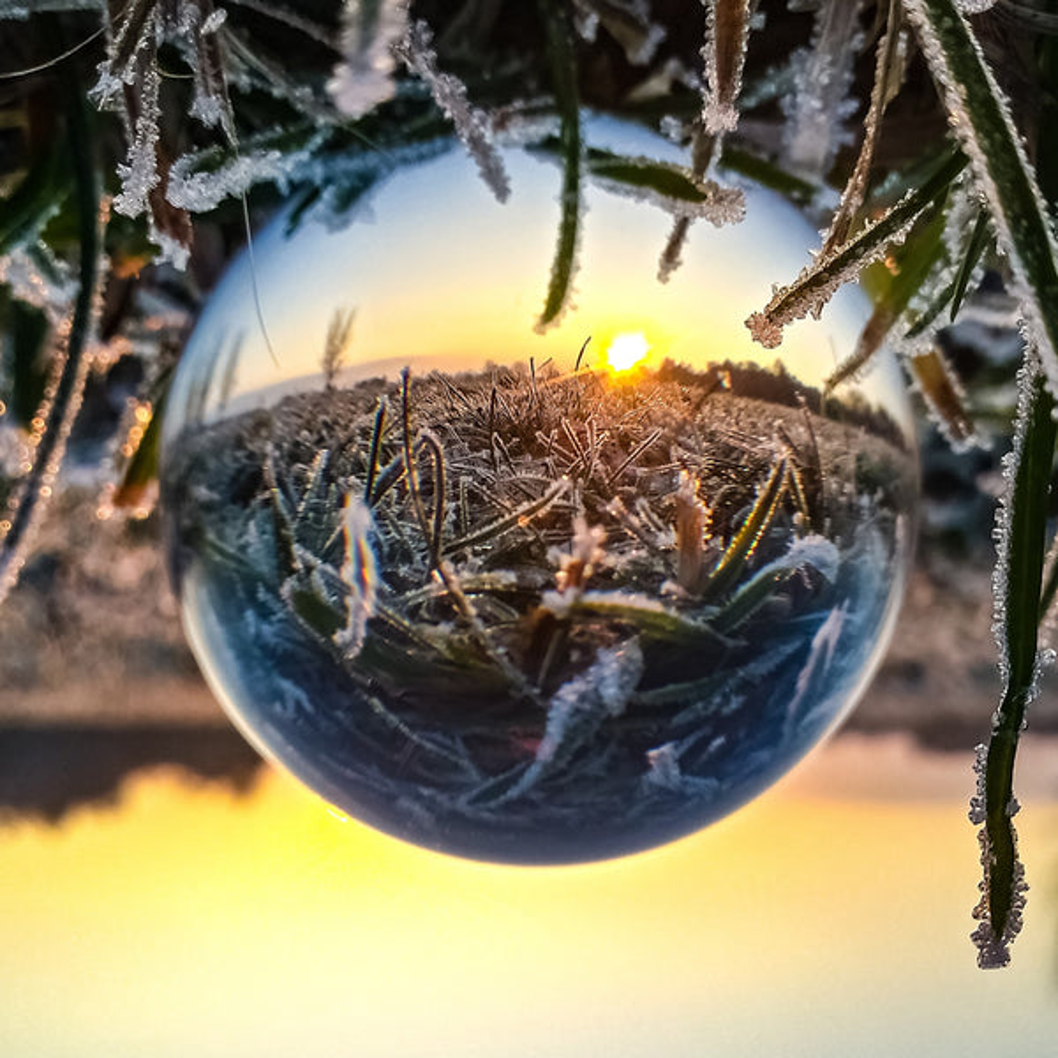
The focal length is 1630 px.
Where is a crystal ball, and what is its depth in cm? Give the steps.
Position in the image: (533, 505)
Edge pixels: (168, 404), (898, 600)
Size in the image = √((898 − 168)² + (600 − 404)²) = 756 px
Real size ≈ 8.0 cm
Depth = focal length × real size / size in the image = 1630 × 8.0 / 756 = 17.2 cm
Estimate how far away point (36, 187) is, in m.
0.216
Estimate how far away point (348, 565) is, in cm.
16.9
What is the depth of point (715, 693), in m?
0.175
